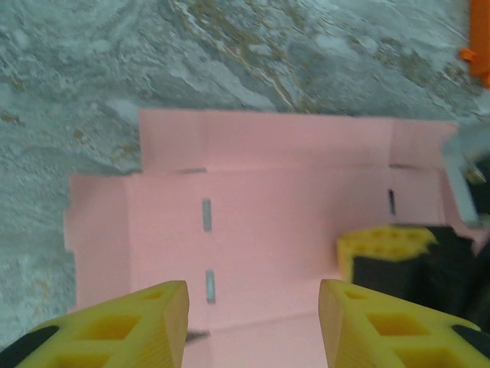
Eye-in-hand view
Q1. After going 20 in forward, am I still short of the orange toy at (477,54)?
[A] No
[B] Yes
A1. [A] No

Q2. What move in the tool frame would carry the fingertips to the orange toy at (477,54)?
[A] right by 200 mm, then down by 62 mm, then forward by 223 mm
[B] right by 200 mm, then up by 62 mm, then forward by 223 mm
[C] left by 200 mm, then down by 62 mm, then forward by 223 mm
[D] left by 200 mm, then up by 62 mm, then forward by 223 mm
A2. [B] right by 200 mm, then up by 62 mm, then forward by 223 mm

